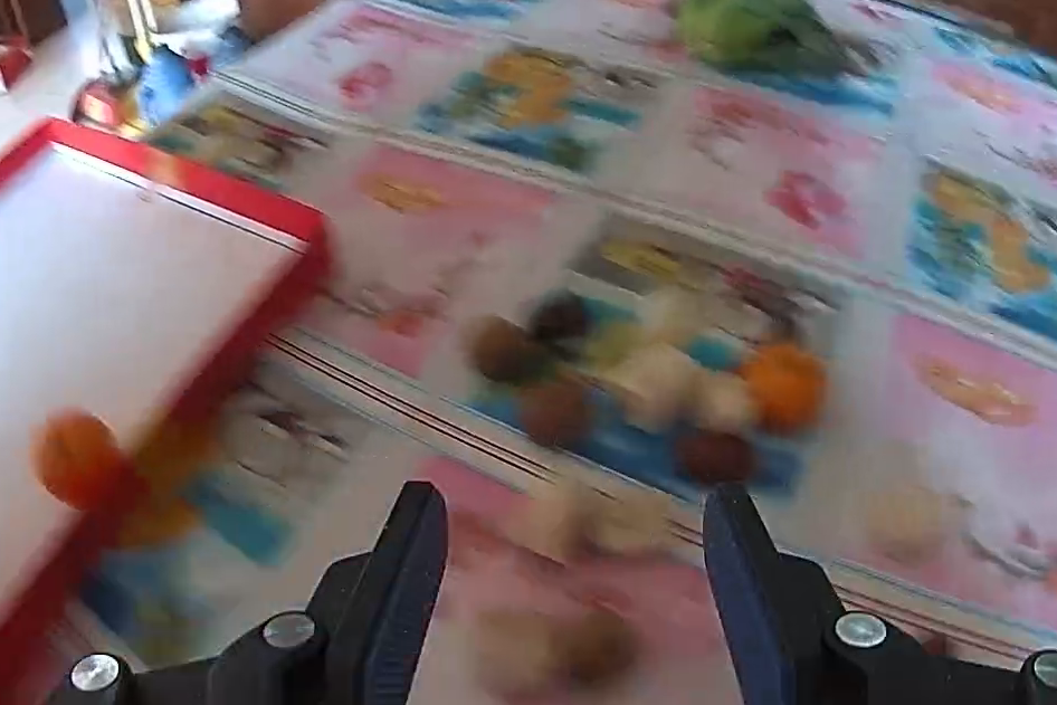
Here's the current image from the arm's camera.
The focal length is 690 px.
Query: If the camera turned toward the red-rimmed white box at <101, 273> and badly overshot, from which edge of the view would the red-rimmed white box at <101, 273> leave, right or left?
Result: right
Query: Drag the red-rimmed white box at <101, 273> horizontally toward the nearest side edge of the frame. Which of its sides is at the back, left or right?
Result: right
